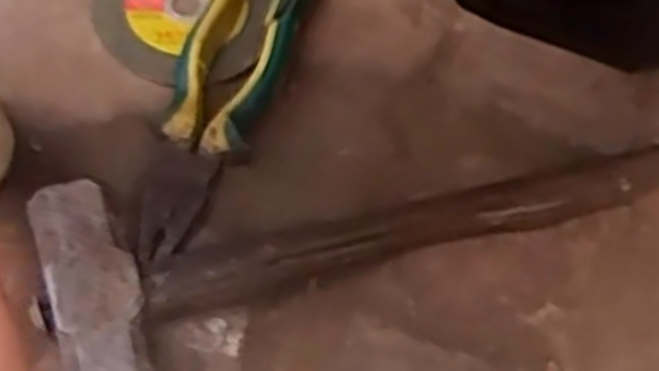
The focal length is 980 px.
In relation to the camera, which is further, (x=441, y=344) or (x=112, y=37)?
(x=112, y=37)

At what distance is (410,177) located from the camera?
0.510 meters

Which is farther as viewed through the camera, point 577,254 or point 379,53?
point 379,53

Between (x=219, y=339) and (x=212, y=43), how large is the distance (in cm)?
16.5

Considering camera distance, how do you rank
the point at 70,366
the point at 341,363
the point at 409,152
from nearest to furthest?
1. the point at 70,366
2. the point at 341,363
3. the point at 409,152

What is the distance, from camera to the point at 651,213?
0.512 metres

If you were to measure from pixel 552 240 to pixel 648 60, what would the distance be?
0.111 meters

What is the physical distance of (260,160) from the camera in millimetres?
505

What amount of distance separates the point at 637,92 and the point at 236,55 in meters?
0.219

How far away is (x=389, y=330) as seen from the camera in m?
0.464

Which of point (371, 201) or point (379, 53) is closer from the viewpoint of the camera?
point (371, 201)

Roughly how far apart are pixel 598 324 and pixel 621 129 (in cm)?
11.8

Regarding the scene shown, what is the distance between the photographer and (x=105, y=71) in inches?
20.88

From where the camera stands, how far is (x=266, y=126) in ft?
1.702

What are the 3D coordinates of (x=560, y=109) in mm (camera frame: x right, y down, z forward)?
(125, -41, 542)

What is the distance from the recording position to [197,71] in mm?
515

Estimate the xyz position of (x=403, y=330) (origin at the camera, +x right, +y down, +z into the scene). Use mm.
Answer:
(35, 69, 465)

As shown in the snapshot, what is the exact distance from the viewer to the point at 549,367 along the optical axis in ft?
1.520

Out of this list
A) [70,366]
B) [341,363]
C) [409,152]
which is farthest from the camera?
[409,152]

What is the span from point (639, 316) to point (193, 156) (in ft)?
0.763

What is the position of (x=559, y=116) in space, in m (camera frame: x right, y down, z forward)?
(0.124, -0.037, 0.540)

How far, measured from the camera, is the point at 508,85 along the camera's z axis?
1.778ft

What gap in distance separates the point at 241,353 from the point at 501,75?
0.212 m
